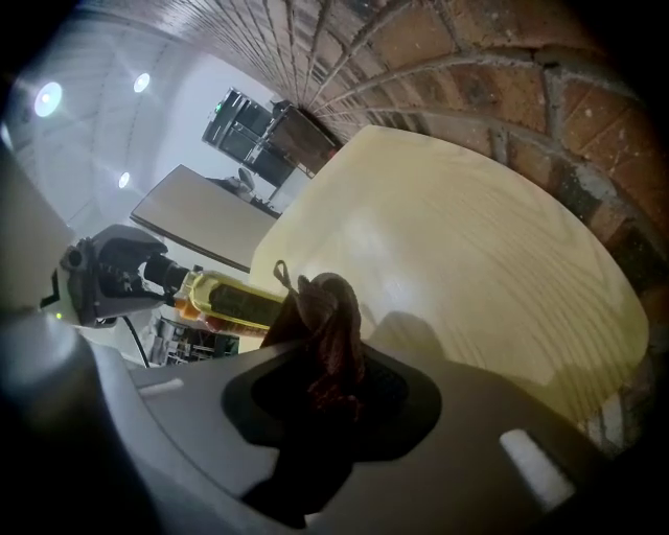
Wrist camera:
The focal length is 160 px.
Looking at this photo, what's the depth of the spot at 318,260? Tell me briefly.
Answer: Close to 25.5 centimetres.
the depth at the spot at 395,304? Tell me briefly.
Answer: Close to 13.8 centimetres.
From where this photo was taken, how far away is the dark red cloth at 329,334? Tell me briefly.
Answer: The depth is 8.4 centimetres.
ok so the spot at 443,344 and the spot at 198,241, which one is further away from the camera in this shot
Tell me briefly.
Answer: The spot at 198,241 lies farther out.
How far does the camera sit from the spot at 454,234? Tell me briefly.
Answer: Maybe 12.1 centimetres.
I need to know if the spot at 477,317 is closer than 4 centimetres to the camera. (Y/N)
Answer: N.
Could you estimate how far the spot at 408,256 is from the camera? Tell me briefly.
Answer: Approximately 14.7 centimetres.
